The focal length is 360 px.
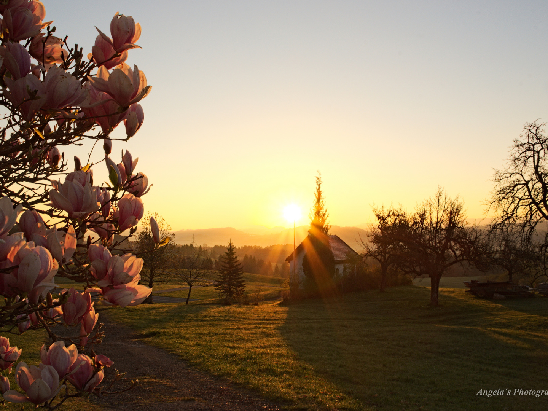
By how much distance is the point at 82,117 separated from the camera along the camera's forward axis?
4.95 ft

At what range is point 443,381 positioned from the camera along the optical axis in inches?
337

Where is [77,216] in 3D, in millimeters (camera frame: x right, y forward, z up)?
(-654, 1207, -38)

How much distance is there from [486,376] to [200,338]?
8.84m

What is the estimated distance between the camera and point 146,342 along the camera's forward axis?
40.2ft

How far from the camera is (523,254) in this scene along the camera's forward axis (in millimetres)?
15608

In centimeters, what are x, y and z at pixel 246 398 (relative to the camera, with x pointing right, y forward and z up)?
(-56, 729, -391)

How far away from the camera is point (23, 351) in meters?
9.70

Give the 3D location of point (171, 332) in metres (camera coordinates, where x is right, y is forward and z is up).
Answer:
(-3.90, 13.76, -4.83)

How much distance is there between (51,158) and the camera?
199cm

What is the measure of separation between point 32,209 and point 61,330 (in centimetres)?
1469

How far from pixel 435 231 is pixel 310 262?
423 inches

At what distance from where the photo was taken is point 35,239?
1.12 m

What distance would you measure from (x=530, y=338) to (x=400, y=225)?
35.0ft

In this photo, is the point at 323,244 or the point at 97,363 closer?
the point at 97,363

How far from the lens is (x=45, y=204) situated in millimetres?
1582

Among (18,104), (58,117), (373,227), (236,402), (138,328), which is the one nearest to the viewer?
(18,104)

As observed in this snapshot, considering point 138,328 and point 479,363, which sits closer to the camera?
point 479,363

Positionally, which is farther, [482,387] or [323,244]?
[323,244]

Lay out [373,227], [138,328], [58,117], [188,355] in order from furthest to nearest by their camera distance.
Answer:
1. [373,227]
2. [138,328]
3. [188,355]
4. [58,117]

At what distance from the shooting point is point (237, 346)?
1160 centimetres

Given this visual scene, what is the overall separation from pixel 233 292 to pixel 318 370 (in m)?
24.7

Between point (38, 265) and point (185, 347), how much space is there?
11.5 metres
